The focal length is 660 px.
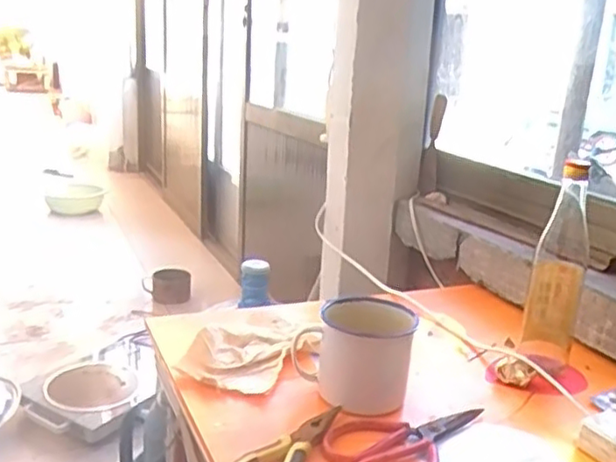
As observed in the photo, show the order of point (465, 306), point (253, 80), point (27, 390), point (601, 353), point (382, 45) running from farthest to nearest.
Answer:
point (253, 80) → point (27, 390) → point (382, 45) → point (465, 306) → point (601, 353)

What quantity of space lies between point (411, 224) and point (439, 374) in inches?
17.75

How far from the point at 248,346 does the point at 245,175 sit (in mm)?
1612

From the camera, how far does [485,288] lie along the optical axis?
1017 mm

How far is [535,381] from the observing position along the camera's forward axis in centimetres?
76.6

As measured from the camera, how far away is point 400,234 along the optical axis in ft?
4.01

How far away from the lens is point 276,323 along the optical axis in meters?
0.84

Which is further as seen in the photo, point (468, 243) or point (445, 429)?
point (468, 243)

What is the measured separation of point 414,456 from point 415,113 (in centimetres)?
70.9

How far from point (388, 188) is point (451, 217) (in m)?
0.14

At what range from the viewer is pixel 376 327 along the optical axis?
0.69 meters

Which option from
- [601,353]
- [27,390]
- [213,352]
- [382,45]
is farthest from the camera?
[27,390]

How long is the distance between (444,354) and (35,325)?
1553mm

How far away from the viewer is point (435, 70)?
1165 mm

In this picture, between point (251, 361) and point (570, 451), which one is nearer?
point (570, 451)

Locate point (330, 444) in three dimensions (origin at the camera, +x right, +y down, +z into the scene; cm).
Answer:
(2.1, 20.4, 62.7)

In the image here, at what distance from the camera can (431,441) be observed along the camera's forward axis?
2.080 feet

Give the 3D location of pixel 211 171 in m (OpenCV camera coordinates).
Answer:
(-0.353, -0.215, 2.392)

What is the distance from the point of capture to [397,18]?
3.601 feet

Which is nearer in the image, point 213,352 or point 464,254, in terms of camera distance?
point 213,352

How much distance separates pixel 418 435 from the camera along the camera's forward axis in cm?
64.6

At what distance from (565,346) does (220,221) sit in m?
1.90

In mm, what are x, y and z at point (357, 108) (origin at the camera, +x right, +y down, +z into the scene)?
(85, -212, 1129)
